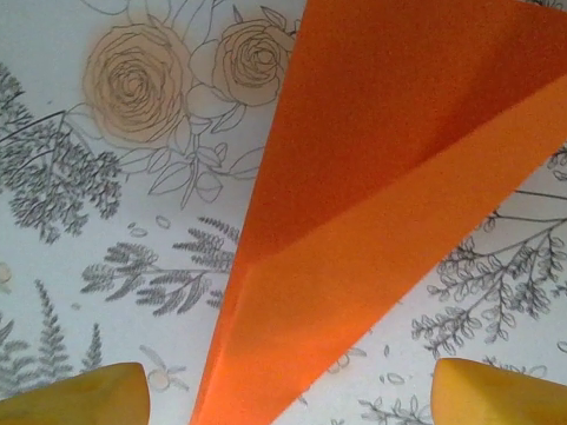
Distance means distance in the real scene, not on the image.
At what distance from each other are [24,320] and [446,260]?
0.155 meters

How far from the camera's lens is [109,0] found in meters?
0.150

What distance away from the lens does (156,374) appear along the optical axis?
6.50 inches

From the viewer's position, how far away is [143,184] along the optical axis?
156 millimetres

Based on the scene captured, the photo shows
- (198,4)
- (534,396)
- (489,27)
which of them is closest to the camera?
(534,396)

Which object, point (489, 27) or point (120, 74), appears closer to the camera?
point (489, 27)

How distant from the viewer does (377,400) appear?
0.148m

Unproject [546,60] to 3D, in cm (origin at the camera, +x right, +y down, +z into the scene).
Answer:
(6.7, -3.9, 11.6)

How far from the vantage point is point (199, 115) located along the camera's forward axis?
0.148 m

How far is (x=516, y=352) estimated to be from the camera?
0.136 m

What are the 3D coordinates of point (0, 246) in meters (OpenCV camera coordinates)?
(-0.107, 0.013, 0.173)

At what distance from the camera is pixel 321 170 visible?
13.4cm

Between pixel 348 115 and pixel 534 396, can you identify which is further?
pixel 348 115

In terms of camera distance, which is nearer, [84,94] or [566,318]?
[566,318]

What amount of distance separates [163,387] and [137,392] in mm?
83

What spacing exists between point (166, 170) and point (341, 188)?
0.195 ft

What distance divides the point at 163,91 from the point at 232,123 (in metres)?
0.026

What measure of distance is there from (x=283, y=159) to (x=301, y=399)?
0.262 feet

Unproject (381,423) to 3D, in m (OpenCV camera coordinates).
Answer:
(0.032, 0.068, 0.148)

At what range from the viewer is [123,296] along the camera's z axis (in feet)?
0.538

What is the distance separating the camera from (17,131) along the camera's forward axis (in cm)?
16.5

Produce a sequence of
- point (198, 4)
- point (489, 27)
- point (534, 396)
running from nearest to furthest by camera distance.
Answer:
point (534, 396) < point (489, 27) < point (198, 4)

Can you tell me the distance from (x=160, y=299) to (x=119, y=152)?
2.07 inches
